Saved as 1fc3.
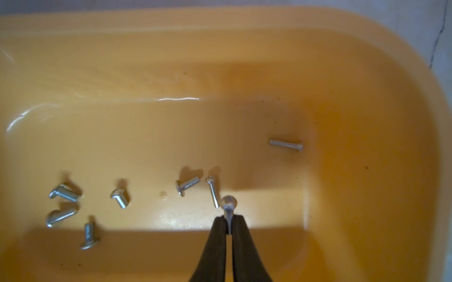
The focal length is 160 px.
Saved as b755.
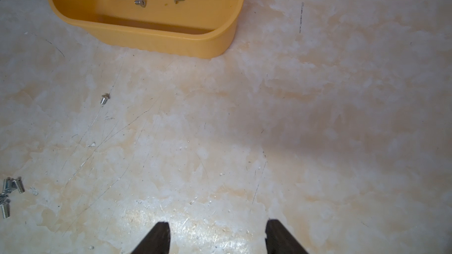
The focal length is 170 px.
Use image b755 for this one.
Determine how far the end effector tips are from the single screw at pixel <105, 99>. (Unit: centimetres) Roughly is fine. 26 cm
